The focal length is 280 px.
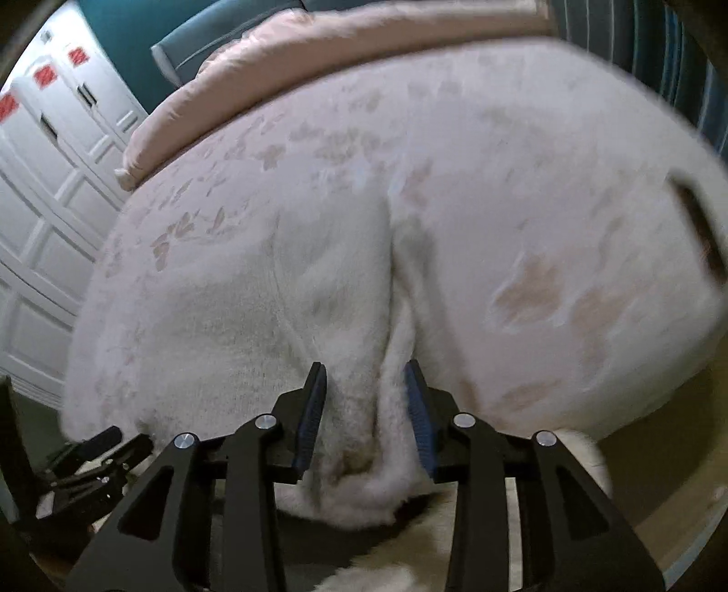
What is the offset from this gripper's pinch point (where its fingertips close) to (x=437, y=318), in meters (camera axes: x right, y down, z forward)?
(0.052, -0.020, 0.070)

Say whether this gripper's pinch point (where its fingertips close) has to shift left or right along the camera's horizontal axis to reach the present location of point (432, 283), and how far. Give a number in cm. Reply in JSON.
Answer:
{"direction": "right", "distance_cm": 5.2}

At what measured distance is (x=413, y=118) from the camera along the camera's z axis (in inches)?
13.22

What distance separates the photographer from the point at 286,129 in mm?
442

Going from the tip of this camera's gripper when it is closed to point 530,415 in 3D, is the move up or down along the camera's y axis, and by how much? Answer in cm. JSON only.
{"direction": "down", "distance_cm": 4.2}

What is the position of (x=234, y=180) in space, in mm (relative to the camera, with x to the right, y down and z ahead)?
(-220, -196, 409)

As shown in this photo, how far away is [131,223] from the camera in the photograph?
1.819 feet

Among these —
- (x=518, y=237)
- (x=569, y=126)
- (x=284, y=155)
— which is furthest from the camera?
(x=284, y=155)

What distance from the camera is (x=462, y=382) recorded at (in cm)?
17.4

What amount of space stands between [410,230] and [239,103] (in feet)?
2.416

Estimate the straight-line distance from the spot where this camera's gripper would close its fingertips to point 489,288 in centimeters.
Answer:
12.4

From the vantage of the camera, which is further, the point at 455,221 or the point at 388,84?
the point at 388,84

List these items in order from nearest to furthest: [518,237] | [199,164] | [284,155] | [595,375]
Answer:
[595,375]
[518,237]
[284,155]
[199,164]

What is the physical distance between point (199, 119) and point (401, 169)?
73.5 cm

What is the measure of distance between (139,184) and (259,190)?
76.7 centimetres

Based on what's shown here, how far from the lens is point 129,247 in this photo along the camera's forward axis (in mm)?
467

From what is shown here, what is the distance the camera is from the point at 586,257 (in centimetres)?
18.0

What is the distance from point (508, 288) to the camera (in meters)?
0.193

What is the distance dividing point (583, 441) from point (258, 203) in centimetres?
42.8

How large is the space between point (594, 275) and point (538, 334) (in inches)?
3.07

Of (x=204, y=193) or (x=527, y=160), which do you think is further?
(x=204, y=193)

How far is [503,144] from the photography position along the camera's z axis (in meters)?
0.264

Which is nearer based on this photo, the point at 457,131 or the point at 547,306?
the point at 547,306

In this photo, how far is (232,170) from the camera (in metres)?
0.434

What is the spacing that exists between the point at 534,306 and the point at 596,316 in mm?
56

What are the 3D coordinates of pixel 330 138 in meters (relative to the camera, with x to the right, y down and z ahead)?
(-0.050, -0.234, 0.368)

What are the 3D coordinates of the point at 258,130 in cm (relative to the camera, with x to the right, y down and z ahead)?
(-22.7, -35.6, 49.4)
